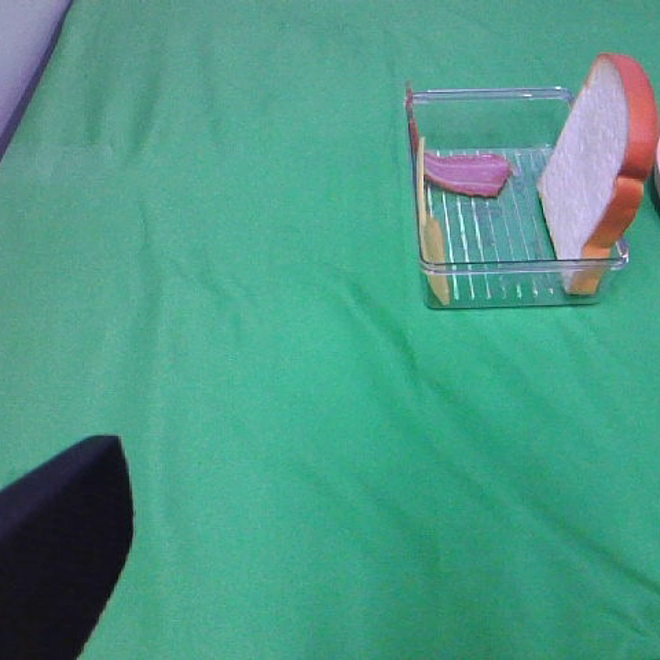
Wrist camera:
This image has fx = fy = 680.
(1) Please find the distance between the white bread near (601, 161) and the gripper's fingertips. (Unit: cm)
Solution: The straight-line distance between the gripper tips and the white bread near (601, 161) is 34.0 cm.
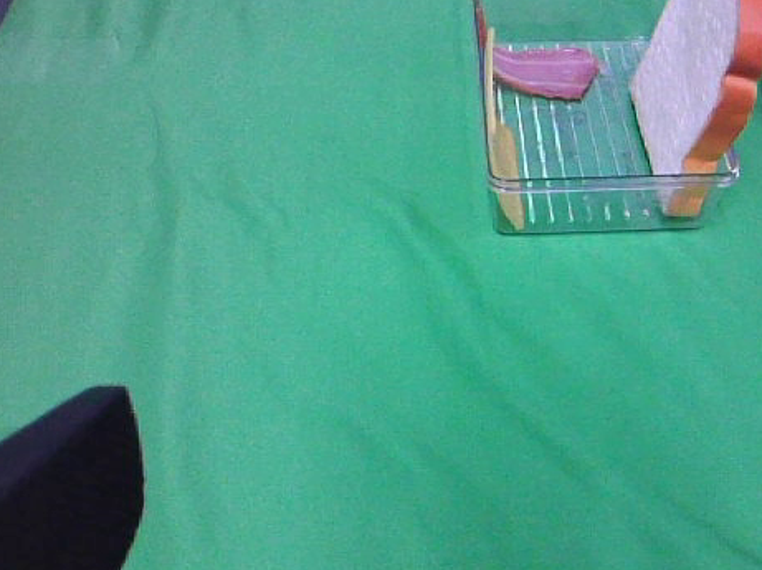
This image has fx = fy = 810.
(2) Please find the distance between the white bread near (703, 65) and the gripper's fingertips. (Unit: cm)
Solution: The straight-line distance between the gripper tips and the white bread near (703, 65) is 34.3 cm.
